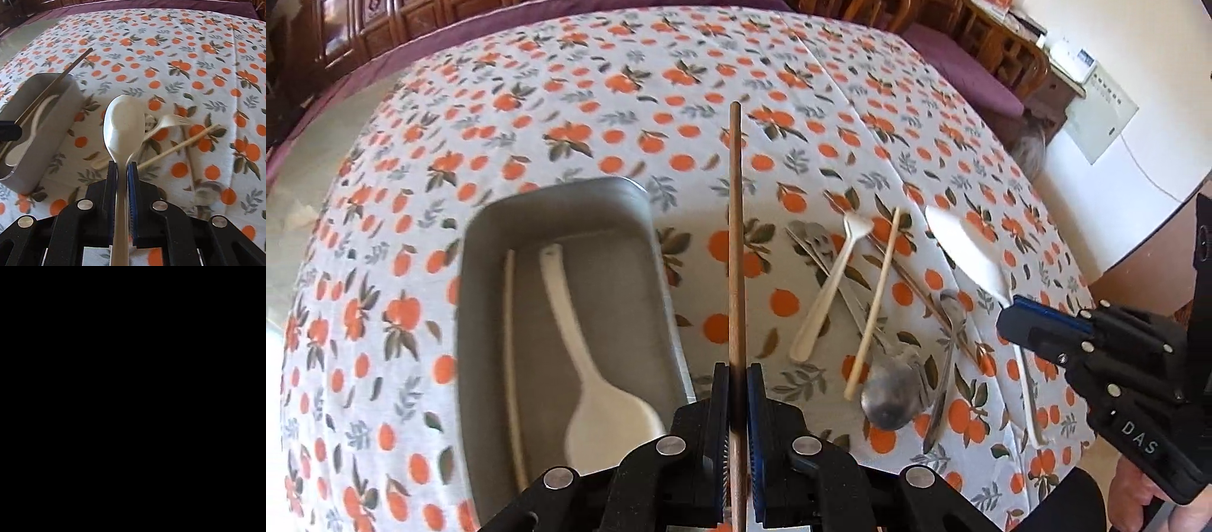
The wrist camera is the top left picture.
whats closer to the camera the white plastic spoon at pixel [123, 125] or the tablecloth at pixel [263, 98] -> The white plastic spoon.
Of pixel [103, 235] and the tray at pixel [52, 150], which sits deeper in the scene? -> The tray at pixel [52, 150].
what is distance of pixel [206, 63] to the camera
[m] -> 0.35 m.
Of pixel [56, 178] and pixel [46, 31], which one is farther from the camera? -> Pixel [46, 31].
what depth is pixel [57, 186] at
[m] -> 0.24 m.
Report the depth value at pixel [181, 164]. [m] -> 0.23 m.
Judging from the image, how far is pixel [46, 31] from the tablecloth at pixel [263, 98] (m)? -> 0.77 m.
